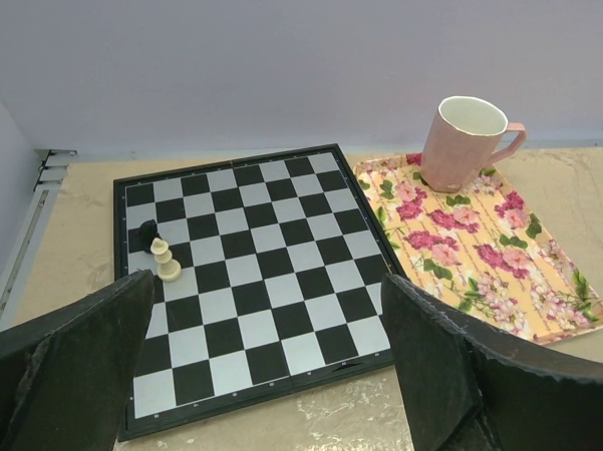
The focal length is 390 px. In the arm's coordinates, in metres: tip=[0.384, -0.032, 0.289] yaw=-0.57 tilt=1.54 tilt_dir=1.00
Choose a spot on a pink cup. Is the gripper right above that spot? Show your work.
Pink cup: pixel (457, 146)
Going straight down, the gripper lands at: (272, 435)
Offset right in the picture ≈ 0.217 m
Offset up in the picture ≈ 0.293 m
Picture right, in the arm's axes = (cos(yaw), sin(yaw)) = (cos(-0.57), sin(-0.57)) = (0.842, -0.540)
Picture up, in the arm's axes = (-sin(yaw), cos(yaw)) = (0.540, 0.842)
Move = offset right × picture right + offset up × picture up = 0.217 × (0.842, -0.540) + 0.293 × (0.540, 0.842) = (0.341, 0.130) m
Target = tip + move = (0.384, -0.032) + (0.341, 0.130) = (0.725, 0.098) m
Length of the move = √(0.341² + 0.130²) = 0.365 m
Lined up (within 0.02 m)? 0.365 ≥ 0.02, so no
